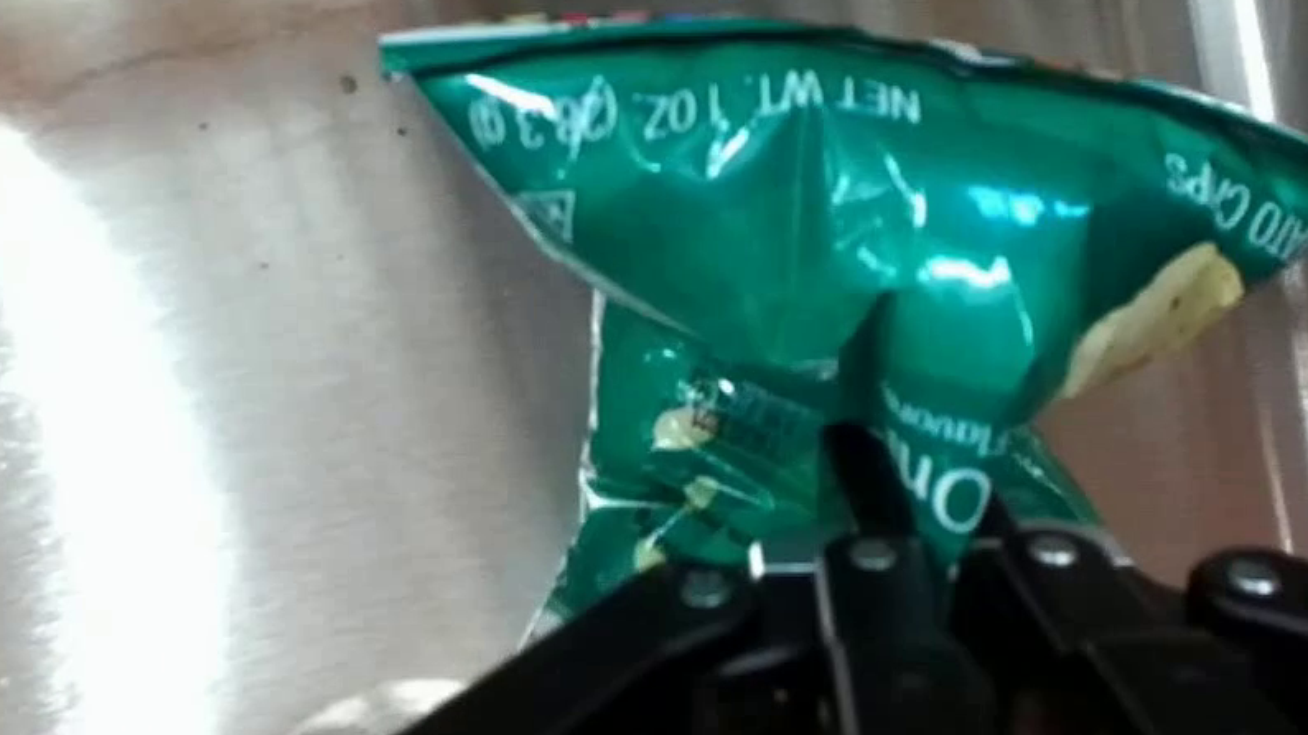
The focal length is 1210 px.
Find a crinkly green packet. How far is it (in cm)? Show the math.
Pixel: (750, 221)
Edge pixels: (879, 37), (965, 537)
Span in pixels = sqrt((965 - 879)**2 + (537 - 37)**2) = 507 px
Actual span ~ 5.8 cm
Depth = focal length * actual span / span in pixels = 1210 * 5.8 / 507 = 13.8 cm
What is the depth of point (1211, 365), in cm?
19.8
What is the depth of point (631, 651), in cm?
11.1
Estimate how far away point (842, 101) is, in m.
0.13
